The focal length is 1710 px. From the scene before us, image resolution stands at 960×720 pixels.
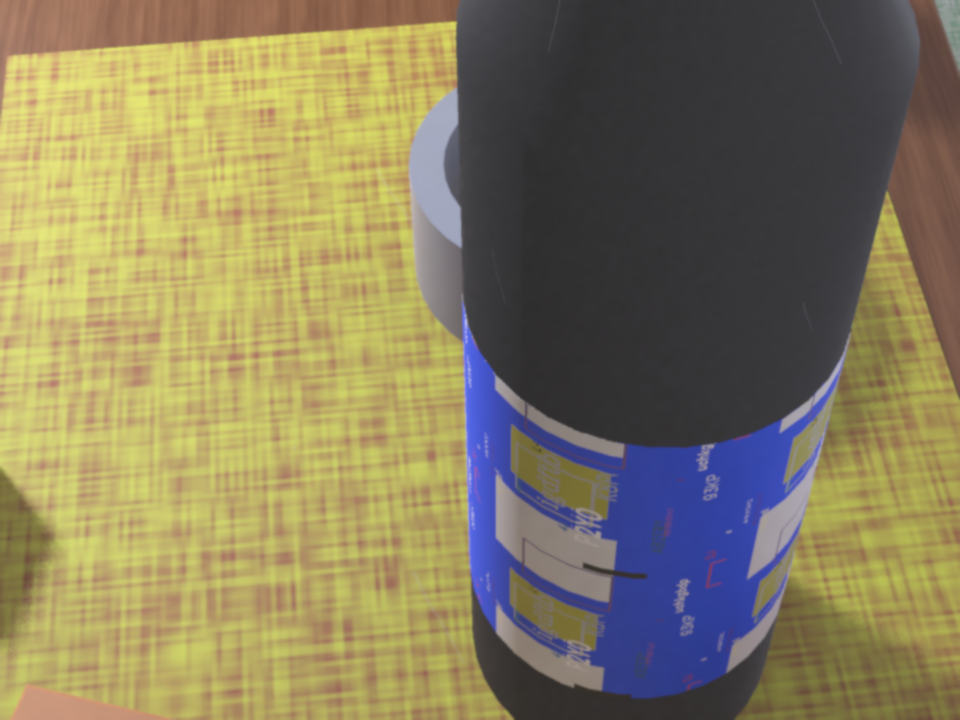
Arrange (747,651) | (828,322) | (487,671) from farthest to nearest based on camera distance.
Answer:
(487,671), (747,651), (828,322)

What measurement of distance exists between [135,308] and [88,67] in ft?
0.41

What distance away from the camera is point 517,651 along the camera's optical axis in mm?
457

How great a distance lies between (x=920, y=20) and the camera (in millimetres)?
674

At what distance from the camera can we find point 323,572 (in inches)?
20.52

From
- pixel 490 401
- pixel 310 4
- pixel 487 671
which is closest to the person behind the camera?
pixel 490 401

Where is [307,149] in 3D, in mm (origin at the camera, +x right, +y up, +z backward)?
(-64, 78, -632)

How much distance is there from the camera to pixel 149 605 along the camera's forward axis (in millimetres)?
515

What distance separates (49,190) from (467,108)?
1.098 ft

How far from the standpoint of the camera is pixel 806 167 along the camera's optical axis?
0.30 m

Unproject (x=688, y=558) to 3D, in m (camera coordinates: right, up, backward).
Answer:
(0.048, -0.046, -0.396)

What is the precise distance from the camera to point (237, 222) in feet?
2.00

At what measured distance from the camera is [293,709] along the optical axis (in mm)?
493

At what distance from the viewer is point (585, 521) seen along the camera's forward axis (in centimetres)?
38.8

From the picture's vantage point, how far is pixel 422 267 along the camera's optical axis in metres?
0.57

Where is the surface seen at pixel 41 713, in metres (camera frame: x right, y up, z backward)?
(-0.115, -0.093, -0.448)

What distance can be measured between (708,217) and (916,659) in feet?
0.80

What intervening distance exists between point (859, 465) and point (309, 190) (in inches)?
8.64

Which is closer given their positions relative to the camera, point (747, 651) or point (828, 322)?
point (828, 322)

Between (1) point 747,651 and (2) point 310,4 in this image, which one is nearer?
(1) point 747,651

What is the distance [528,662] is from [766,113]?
8.16 inches

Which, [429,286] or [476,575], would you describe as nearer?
[476,575]

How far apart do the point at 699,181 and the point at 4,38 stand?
1.471 ft
